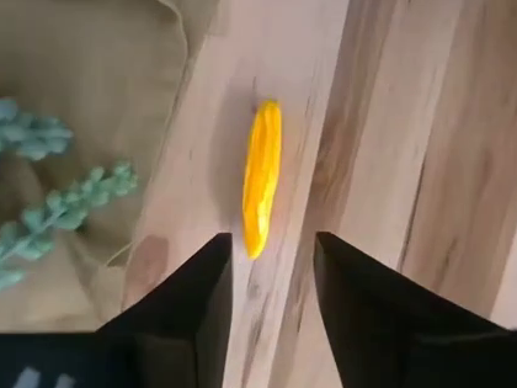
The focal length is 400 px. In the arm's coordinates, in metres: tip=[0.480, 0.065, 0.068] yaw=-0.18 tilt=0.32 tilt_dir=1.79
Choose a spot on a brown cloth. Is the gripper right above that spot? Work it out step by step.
Brown cloth: pixel (64, 31)
Going straight down, the gripper lands at: (283, 214)
Offset right in the image: about -0.094 m
Offset up in the image: about 0.079 m
Image right, in the arm's axes = (cos(yaw), sin(yaw)) = (cos(-0.18), sin(-0.18)) = (0.984, -0.179)
Image up, in the arm's axes = (-sin(yaw), cos(yaw)) = (0.179, 0.984)
Move = offset right * image right + offset up * image up = -0.094 * (0.984, -0.179) + 0.079 * (0.179, 0.984) = (-0.078, 0.095) m
New position = tip + move = (0.480, 0.065) + (-0.078, 0.095) = (0.402, 0.160) m
Length of the move = sqrt((-0.078)^2 + 0.095^2) = 0.123 m
Lined up (within 0.02 m)? 0.123 >= 0.02, so no
